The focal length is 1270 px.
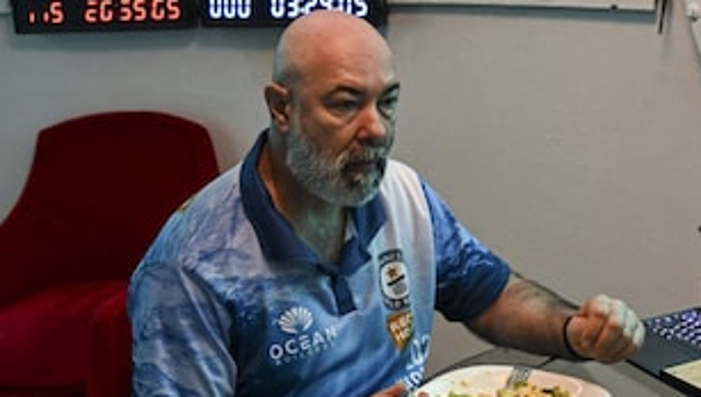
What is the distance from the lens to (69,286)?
3.00 meters

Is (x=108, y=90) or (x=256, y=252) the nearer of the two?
(x=256, y=252)

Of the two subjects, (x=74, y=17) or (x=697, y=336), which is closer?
(x=697, y=336)

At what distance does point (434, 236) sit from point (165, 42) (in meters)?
1.15

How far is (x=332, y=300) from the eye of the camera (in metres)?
1.79

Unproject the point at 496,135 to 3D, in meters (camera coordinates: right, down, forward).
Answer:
(0.31, -0.13, 2.68)

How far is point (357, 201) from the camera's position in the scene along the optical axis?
1796mm

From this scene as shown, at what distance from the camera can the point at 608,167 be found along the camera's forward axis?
256cm

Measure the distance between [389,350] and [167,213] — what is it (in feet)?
3.98

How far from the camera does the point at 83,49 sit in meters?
2.99

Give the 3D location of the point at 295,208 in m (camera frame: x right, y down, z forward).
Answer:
(-0.08, 0.02, 1.82)

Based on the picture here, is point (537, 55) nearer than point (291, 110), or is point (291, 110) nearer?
point (291, 110)

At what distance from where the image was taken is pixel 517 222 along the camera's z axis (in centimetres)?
272

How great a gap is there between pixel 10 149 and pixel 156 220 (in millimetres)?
408

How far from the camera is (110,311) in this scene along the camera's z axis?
1.70m

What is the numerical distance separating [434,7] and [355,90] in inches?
36.5

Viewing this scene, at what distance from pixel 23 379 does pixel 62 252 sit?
460 millimetres

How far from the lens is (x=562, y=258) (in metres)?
2.68

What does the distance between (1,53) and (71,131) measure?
251mm

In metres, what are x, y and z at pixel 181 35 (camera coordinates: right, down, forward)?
(-0.38, -0.37, 2.92)

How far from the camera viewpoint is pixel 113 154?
2.96 m
